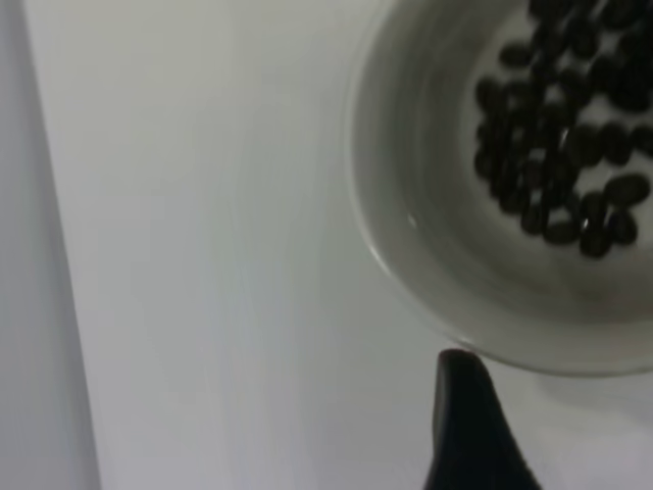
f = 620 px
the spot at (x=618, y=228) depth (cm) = 17
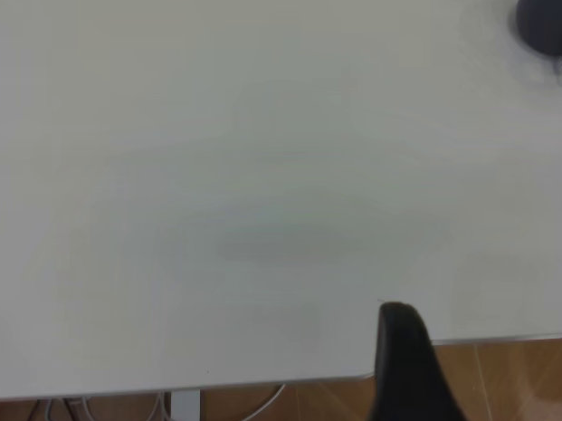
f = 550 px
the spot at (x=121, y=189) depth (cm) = 47
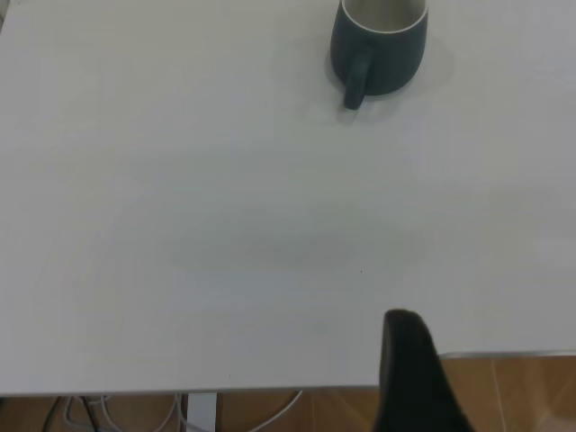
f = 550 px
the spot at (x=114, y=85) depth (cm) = 52
